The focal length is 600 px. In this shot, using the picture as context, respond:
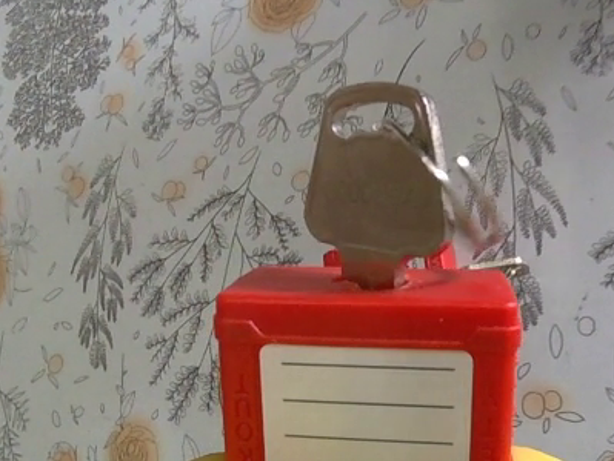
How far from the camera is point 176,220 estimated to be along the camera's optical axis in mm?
285

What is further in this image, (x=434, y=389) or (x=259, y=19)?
(x=259, y=19)

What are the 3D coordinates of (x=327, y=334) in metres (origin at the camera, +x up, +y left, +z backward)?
(-0.013, -0.003, -0.073)

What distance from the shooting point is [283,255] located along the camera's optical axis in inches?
9.98

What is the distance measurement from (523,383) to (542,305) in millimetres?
28

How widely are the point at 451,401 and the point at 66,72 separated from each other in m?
0.33

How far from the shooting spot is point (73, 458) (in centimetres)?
27.3

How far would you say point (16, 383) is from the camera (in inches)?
11.86

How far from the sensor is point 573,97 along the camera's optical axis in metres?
0.22

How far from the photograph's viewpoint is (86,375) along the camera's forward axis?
283 millimetres

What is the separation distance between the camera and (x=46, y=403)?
0.947 feet

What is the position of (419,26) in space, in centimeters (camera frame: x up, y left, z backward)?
(8.6, -4.8, -25.6)

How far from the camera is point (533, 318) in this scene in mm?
202

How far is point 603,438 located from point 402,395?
14.6 centimetres

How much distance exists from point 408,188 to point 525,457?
4.4 cm

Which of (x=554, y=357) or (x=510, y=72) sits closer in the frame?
(x=554, y=357)

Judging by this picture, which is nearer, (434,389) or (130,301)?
(434,389)
